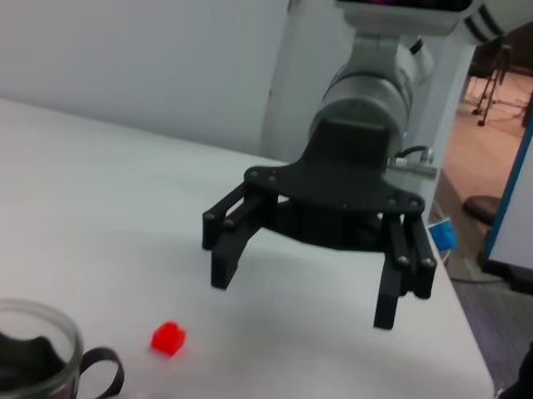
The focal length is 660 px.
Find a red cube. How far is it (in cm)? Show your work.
Pixel: (167, 336)
Endpoints: (162, 351), (176, 323)
Size in pixels = √((176 - 162)² + (351 - 323)²) = 31 px
Physical size ≈ 1.8 cm
Distance from the camera = focal length · physical size / size in pixels = 660 · 1.8 / 31 = 38.3 cm
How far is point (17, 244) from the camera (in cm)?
49.6
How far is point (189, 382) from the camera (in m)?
0.38
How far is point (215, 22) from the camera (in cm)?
81.4
